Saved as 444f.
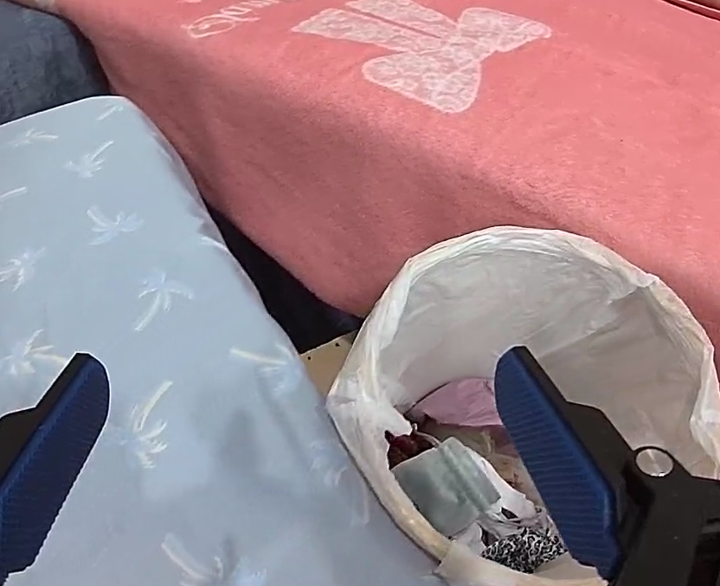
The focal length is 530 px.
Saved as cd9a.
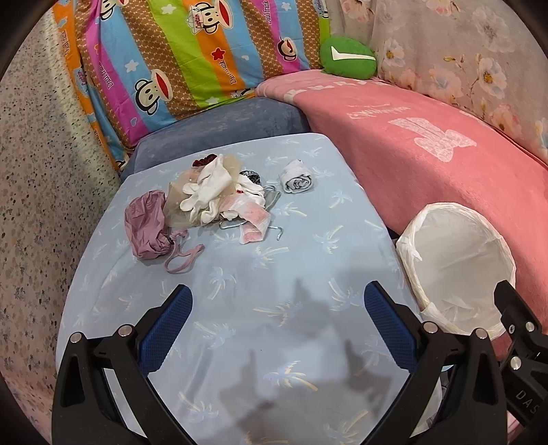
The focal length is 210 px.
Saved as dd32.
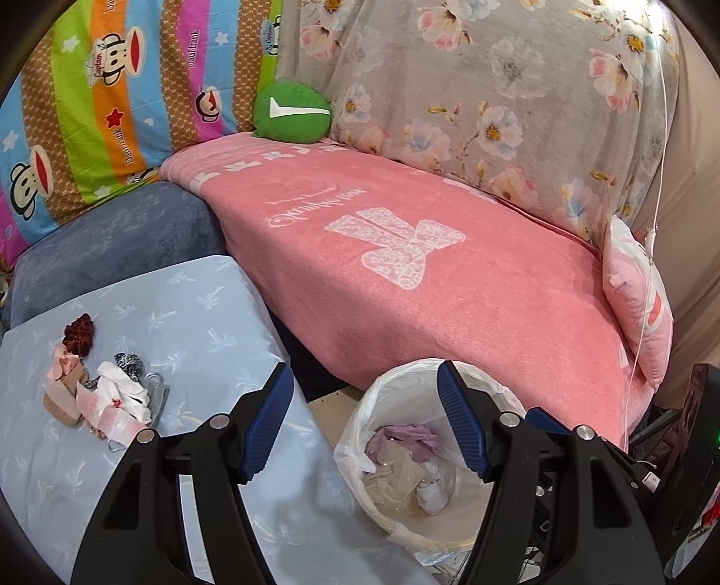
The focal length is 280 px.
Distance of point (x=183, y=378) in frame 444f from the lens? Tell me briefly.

Looks like 293 millimetres.

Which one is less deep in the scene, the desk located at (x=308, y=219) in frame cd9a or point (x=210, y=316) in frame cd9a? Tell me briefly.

Point (x=210, y=316) in frame cd9a, I think.

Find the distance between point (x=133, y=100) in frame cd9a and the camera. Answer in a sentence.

It's roughly 670 millimetres from the lens.

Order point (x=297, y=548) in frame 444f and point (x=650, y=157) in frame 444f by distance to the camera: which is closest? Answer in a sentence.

The nearer one is point (x=297, y=548) in frame 444f.

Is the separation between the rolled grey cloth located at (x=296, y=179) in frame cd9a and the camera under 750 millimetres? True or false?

True

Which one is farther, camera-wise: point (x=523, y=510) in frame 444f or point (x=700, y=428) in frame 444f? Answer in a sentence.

Point (x=523, y=510) in frame 444f is the farther one.

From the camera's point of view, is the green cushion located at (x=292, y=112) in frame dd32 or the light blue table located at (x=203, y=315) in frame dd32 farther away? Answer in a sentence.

The green cushion is further.

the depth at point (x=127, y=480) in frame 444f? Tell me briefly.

Roughly 248 millimetres from the viewpoint.

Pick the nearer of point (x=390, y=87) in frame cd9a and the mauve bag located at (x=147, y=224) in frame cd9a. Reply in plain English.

Should be the mauve bag located at (x=147, y=224) in frame cd9a.

